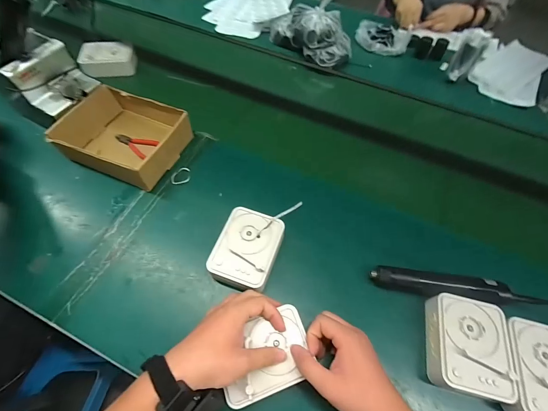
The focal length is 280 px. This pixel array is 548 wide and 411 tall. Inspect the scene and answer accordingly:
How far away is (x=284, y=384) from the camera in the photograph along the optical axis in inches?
14.33

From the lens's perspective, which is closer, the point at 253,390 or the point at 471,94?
the point at 253,390

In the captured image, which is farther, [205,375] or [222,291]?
[222,291]

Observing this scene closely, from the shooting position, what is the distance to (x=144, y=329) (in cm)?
42.9

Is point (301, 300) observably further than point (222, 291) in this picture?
Yes

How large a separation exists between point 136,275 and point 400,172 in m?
0.558

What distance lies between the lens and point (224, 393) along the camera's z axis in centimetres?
35.2

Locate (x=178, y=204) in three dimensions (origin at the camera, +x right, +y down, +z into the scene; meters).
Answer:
(-0.191, -0.001, 0.552)

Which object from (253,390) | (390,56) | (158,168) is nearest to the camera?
(253,390)

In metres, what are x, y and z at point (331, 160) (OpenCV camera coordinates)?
(0.129, -0.102, 0.624)

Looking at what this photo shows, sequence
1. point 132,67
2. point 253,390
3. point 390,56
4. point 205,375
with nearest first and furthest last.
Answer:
point 205,375 < point 253,390 < point 132,67 < point 390,56

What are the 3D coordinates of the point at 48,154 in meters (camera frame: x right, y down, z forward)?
(-0.487, -0.110, 0.598)

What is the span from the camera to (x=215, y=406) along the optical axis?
351mm

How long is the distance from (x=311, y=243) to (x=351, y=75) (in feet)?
1.666

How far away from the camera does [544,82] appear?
2.694ft

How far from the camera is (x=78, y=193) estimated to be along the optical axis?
21.66 inches

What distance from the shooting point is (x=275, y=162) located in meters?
0.662

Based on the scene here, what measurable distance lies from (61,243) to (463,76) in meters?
1.049

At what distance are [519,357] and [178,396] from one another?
0.446 metres

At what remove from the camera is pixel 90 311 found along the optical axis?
17.31 inches

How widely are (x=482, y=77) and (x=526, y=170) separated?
0.357 metres

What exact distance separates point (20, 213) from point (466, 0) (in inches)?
56.42

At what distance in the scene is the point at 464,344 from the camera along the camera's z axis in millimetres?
386
